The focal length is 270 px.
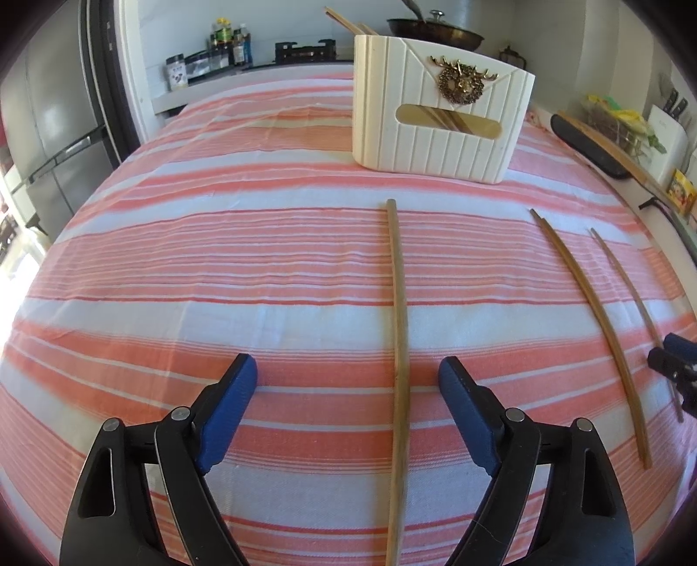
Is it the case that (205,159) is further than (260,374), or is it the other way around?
(205,159)

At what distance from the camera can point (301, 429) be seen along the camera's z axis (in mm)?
99

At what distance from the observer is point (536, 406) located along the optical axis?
0.325ft

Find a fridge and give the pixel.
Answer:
(52, 130)

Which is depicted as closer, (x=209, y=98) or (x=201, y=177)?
(x=201, y=177)

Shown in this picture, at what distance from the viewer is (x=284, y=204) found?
0.615 feet

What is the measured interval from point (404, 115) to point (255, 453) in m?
0.240

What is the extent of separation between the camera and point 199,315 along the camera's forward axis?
0.130 metres

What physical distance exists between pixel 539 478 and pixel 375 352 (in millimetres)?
106

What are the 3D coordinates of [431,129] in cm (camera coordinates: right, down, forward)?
(7.1, -13.1, 18.6)

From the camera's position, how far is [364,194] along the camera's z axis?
0.196m

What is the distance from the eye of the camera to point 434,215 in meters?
0.183

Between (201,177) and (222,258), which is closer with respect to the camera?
(222,258)

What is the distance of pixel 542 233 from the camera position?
0.593 ft

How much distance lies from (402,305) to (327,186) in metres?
0.119

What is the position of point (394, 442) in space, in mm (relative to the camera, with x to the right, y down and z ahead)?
(20, 63, 96)

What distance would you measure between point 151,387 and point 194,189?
18.0cm

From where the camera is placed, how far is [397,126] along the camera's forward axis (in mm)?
187

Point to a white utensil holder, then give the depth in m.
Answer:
(440, 109), 0.172 m
